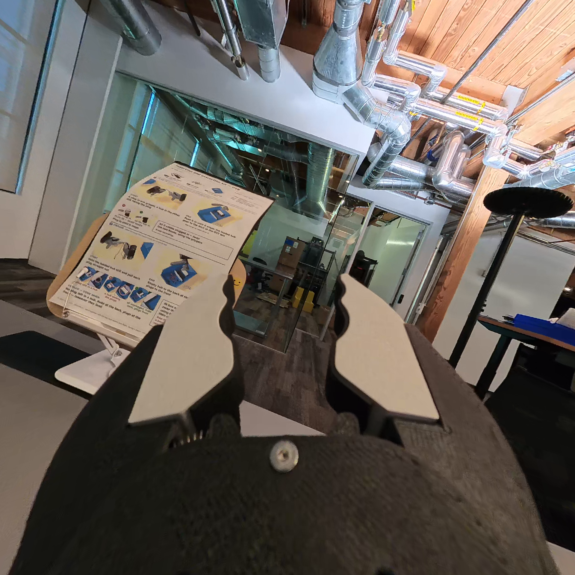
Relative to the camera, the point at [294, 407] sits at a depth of 1.9 m.
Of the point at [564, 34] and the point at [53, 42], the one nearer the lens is the point at [564, 34].
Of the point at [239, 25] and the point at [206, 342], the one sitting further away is the point at [239, 25].
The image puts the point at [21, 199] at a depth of 2.5 m.
